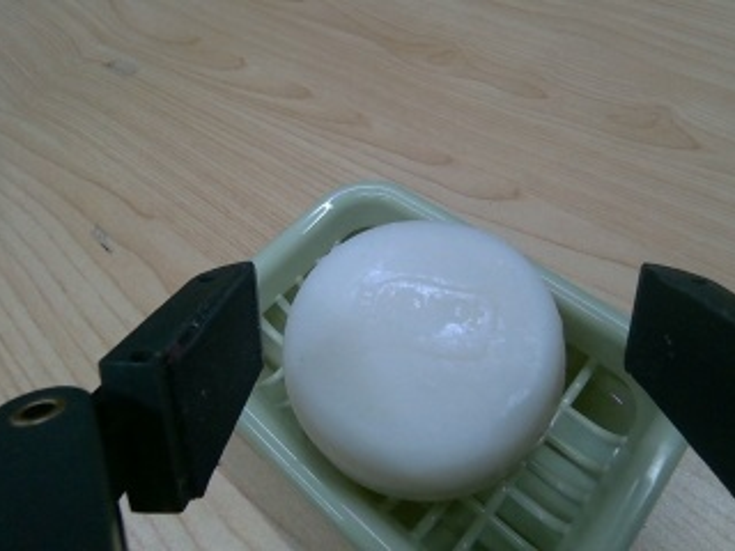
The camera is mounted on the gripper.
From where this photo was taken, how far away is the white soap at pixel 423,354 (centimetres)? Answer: 10.7
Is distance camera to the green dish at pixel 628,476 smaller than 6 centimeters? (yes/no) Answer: no
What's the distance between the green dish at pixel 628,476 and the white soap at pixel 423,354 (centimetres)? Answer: 5.3
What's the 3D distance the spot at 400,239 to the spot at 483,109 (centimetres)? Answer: 12.9
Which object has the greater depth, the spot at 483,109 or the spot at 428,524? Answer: spot at 483,109
